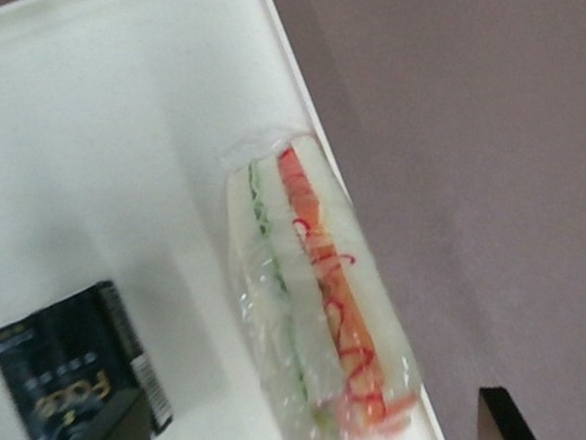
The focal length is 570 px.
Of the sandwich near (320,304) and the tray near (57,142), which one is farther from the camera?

Between the sandwich near (320,304) and the tray near (57,142), the one that lies farther from the camera is the tray.

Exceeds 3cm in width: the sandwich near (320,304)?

Yep.

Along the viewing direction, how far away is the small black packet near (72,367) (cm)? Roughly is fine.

In camera coordinates, the small black packet near (72,367) has a depth of 25cm.

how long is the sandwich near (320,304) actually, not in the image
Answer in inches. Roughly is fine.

Lengthwise, the sandwich near (320,304) comes in at around 6in.

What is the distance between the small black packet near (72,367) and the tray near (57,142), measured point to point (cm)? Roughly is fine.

Between the small black packet near (72,367) and the tray near (57,142), the distance is 11cm.

